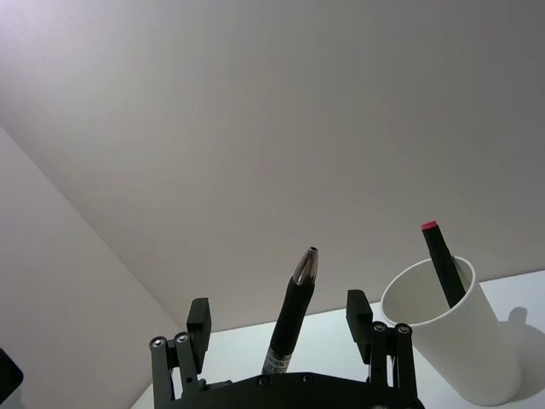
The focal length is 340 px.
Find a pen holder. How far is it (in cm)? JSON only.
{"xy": [458, 338], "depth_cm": 25.6}
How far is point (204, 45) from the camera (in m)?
0.41
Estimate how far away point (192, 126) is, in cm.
50.0
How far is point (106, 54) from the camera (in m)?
0.50
